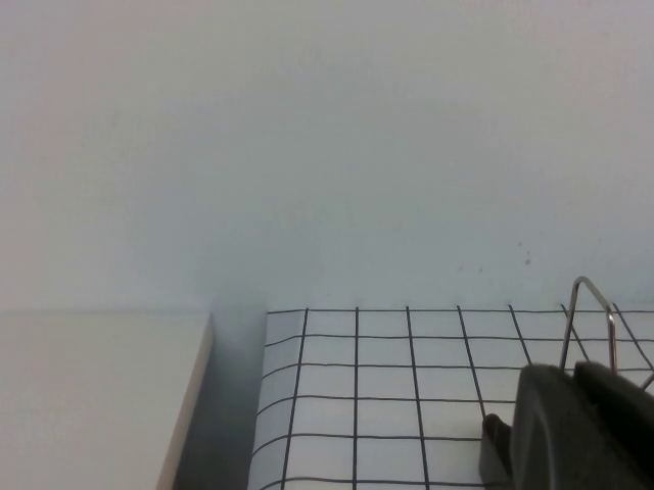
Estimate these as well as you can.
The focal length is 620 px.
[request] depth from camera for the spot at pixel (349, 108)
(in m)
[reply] 0.565m.
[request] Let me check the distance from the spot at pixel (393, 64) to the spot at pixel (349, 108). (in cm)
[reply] 5.4cm.
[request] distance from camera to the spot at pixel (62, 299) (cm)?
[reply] 67.2cm.
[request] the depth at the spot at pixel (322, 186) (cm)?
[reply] 60.3cm.
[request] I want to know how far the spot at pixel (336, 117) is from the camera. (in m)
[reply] 0.569m.
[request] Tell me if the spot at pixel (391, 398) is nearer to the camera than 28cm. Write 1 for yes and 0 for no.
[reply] 0
